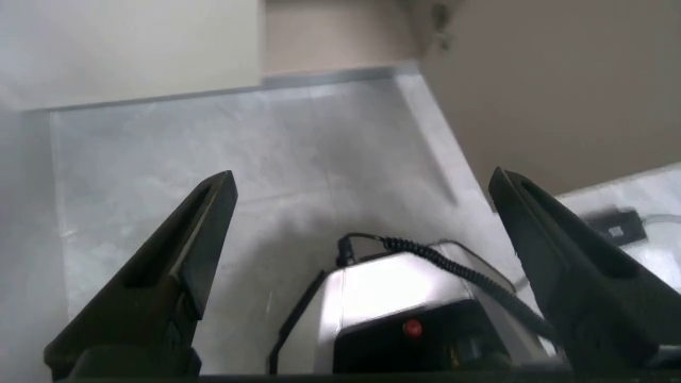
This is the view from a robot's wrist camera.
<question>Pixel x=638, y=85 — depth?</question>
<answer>around 39.5 centimeters</answer>
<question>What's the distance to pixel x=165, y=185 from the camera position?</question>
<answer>around 71.7 centimeters</answer>
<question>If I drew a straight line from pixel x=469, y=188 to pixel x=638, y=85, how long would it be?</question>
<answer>around 49.8 centimeters</answer>
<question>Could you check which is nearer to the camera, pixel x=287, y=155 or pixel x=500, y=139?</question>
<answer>pixel x=500, y=139</answer>
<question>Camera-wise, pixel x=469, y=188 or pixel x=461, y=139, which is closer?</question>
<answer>pixel x=461, y=139</answer>
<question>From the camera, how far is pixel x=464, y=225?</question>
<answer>around 85.8 centimeters</answer>
